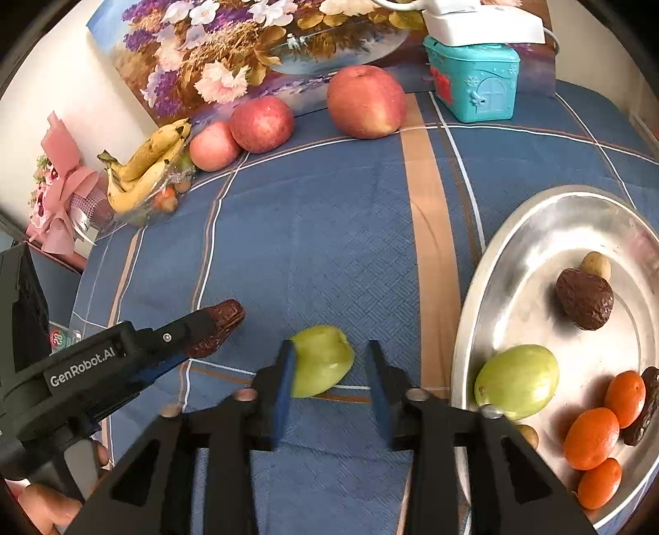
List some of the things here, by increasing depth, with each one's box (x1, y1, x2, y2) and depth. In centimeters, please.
green jujube fruit: [474, 344, 559, 420]; 8.1 cm
green jujube fruit: [291, 325, 354, 398]; 10.8 cm
red apple: [327, 65, 407, 139]; 16.8 cm
red apple: [230, 96, 294, 154]; 22.2 cm
yellow banana: [98, 119, 192, 191]; 22.8 cm
red apple: [189, 121, 242, 172]; 25.3 cm
yellow banana: [108, 138, 185, 214]; 27.6 cm
orange cherry tomato: [153, 186, 178, 213]; 27.9 cm

